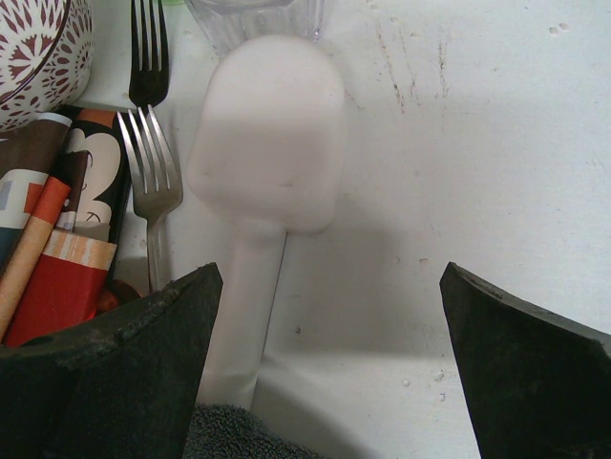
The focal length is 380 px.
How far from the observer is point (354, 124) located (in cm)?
19.7

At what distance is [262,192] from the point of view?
0.154m

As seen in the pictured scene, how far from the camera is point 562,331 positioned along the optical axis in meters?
0.073

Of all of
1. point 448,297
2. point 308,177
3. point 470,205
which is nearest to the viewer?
point 448,297

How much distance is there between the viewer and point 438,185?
184 millimetres

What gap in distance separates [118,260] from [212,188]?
0.072 metres

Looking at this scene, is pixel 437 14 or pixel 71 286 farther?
pixel 437 14

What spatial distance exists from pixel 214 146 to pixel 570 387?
0.140 metres

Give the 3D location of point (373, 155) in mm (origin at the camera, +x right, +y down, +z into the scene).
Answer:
(35, -39, 192)

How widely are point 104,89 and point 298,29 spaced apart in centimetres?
11.9

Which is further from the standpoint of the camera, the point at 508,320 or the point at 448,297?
the point at 448,297

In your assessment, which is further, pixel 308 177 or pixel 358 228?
pixel 358 228

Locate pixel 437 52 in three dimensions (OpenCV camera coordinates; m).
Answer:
(0.072, -0.098, 0.203)

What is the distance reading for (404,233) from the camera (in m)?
0.180

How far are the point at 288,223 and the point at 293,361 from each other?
0.064m

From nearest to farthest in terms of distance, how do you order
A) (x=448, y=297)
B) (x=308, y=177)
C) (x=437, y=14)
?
(x=448, y=297)
(x=308, y=177)
(x=437, y=14)

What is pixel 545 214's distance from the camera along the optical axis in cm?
17.5

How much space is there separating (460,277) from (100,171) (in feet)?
0.577

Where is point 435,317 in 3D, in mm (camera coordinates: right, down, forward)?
(59, 39, 169)

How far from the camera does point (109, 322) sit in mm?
81

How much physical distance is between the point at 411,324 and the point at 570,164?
11.0cm

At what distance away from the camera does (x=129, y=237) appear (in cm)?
19.2

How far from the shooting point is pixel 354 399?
0.540 ft
